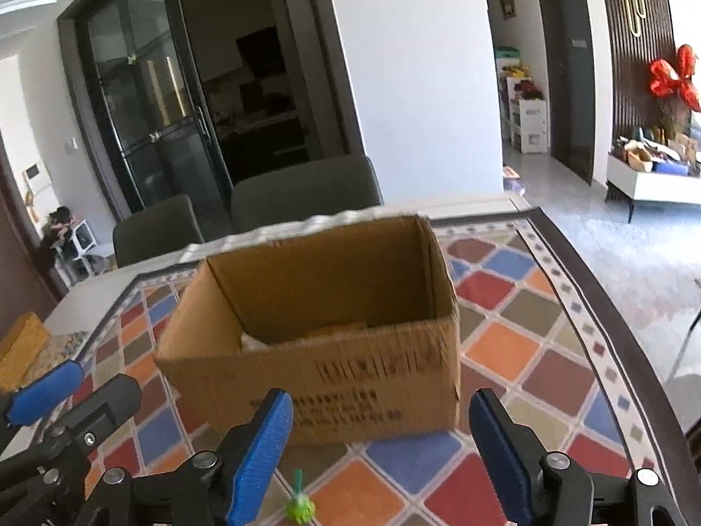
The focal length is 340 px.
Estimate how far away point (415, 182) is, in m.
1.415
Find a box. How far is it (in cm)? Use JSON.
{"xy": [380, 380], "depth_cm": 22.6}
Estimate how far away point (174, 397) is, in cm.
38.0
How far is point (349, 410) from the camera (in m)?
0.252
